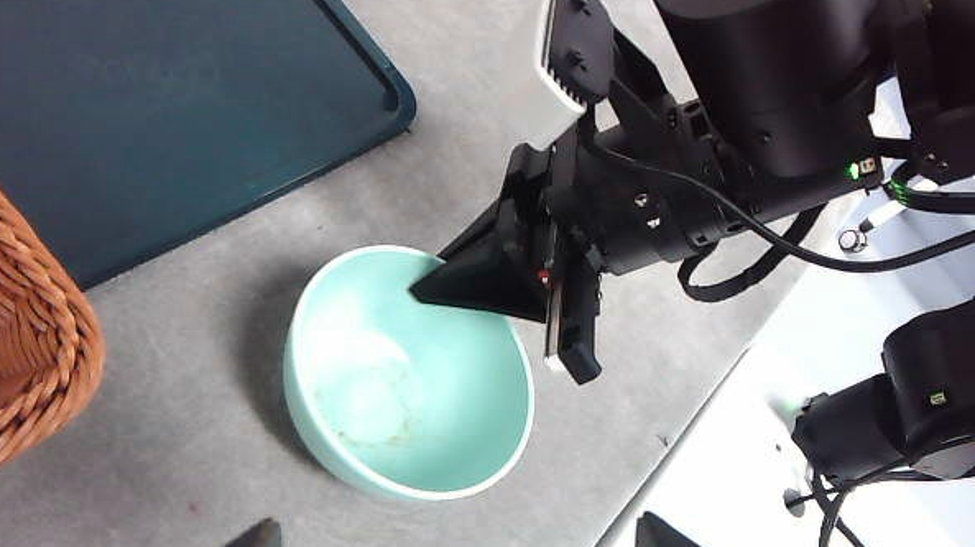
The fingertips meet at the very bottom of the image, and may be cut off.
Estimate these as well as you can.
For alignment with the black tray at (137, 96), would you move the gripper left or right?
left
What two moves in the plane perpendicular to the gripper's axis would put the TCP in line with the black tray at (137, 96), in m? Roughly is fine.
0.16 left and 0.06 up
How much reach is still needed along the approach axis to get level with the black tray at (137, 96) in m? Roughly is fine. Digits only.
0.29
